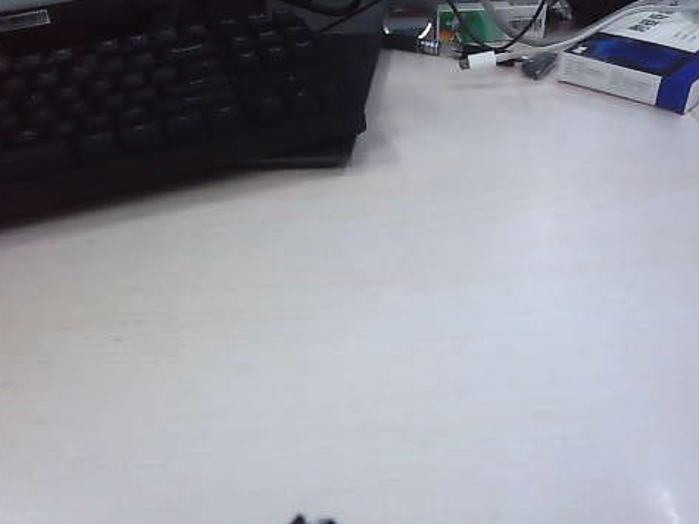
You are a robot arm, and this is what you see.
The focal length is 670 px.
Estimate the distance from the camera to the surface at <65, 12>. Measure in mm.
546

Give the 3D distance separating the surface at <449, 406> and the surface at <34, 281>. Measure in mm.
221

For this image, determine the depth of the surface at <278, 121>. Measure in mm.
397

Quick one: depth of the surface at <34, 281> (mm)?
348

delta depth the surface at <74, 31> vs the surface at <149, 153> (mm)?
168

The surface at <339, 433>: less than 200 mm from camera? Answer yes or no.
no

